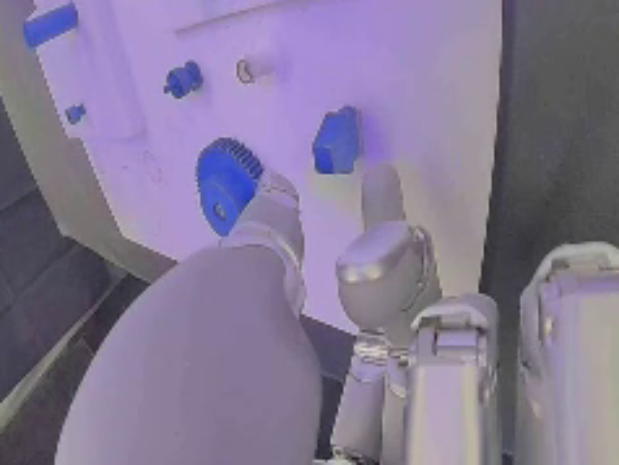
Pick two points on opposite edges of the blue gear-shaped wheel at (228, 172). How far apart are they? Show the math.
Actual span ≈ 3.9 cm
Edges: (204, 208), (245, 148)
Apparent span = √((245 - 204)² + (208 - 148)²) = 73 px
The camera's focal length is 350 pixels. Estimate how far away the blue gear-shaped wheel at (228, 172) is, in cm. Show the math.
Distance = focal length × actual span / apparent span = 350 × 3.9 / 73 = 18.7 cm
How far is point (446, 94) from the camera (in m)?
0.116
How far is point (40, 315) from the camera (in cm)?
106.0
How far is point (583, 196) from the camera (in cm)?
10.8
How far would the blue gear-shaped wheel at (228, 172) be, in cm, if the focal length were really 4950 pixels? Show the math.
Distance = focal length × actual span / apparent span = 4950 × 3.9 / 73 = 264.5 cm
